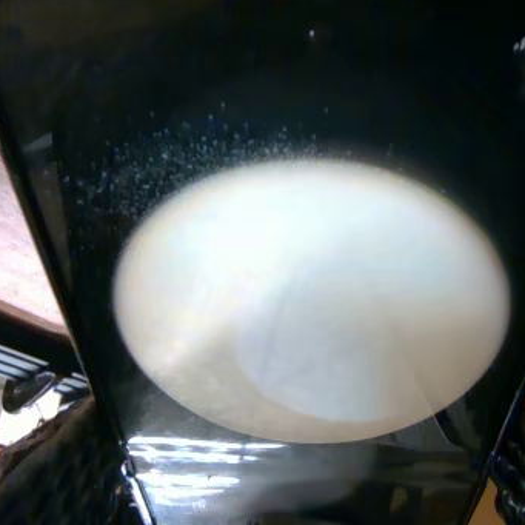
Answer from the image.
### Can you see if the phone is left of the fingertips?
A. Yes
B. No
B. No

### Measure how far the phone sits above or below the gripper's centerline in the wrist view.
A. down 0.06 m
B. up 0.06 m
B. up 0.06 m

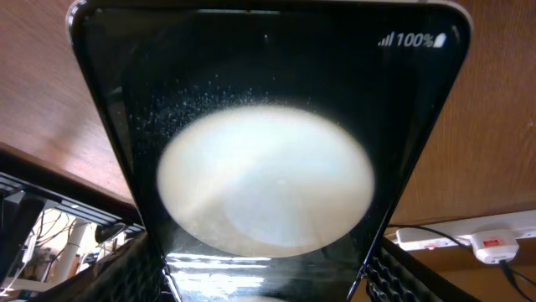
### Can you see if the phone is left of the fingertips?
A. No
B. Yes
A. No

### Measure how far the phone sits above or below the gripper's centerline in the wrist view.
A. up 0.06 m
B. down 0.06 m
A. up 0.06 m

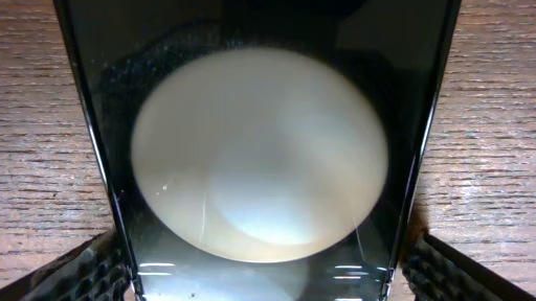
### Can you see if the phone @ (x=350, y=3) is left of the fingertips?
A. Yes
B. No
B. No

### Measure how far the phone sits above or below the gripper's centerline in the wrist view.
A. up 0.07 m
B. down 0.07 m
A. up 0.07 m

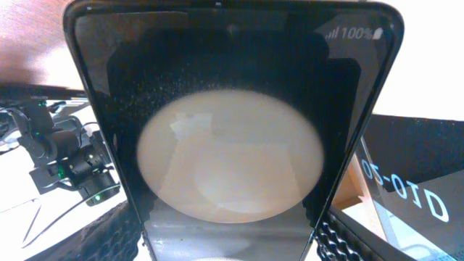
### Measure how far the phone sits above or below the gripper's centerline in the wrist view.
A. down 0.06 m
B. up 0.06 m
B. up 0.06 m

